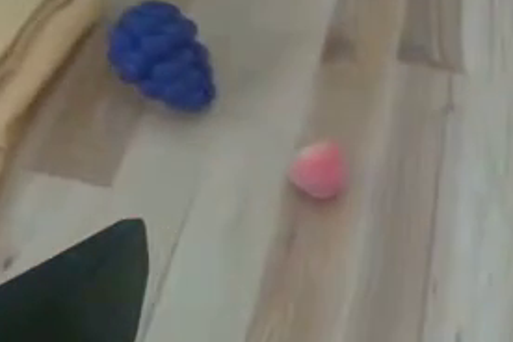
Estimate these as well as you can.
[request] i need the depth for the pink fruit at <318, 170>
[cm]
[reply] 29.1 cm
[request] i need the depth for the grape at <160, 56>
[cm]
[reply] 30.7 cm
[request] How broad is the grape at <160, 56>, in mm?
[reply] 61 mm
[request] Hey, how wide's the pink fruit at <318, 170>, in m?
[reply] 0.028 m
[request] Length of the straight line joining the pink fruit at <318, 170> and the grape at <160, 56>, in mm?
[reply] 99 mm
